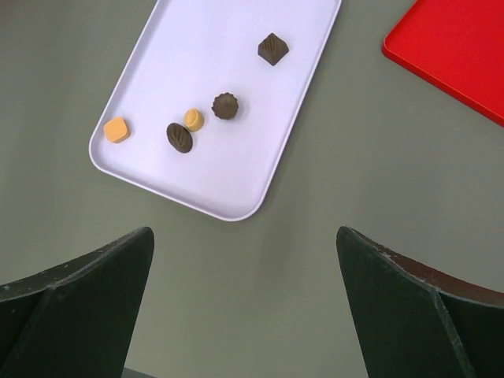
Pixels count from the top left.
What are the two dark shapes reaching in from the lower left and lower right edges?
They are the fingers of a gripper.
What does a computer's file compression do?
It reduces the amount of storage space a file takes up.
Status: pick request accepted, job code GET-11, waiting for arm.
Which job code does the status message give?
GET-11
need width of the round caramel at column 194, row 120
Answer in a sentence.
The width of the round caramel at column 194, row 120 is 2.2 centimeters.
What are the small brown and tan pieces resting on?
They are resting on a white tray with rounded corners.
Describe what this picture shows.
A view from above between two dark gripper fingers shows a white tray holding five small brown and tan candy-like pieces on a grey surface, with part of a red object at the upper right.
